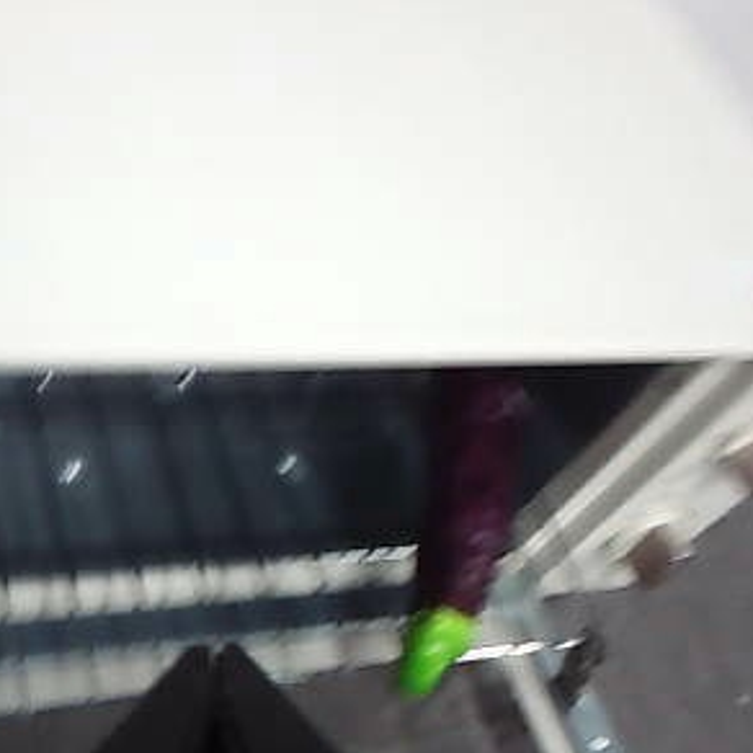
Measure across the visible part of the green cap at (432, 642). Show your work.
True size ~ 3.2 cm
Endpoints: (398, 682), (459, 612)
Size in the image = sqrt((459 - 398)**2 + (682 - 612)**2) = 93 px
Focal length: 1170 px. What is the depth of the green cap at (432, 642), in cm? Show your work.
Depth = focal length * true size / size in the image = 1170 * 3.2 / 93 = 40.3 cm
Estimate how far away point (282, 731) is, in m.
0.107
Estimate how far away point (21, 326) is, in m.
0.288
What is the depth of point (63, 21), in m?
0.365
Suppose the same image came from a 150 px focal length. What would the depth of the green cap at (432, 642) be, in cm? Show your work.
Depth = focal length * true size / size in the image = 150 * 3.2 / 93 = 5.2 cm
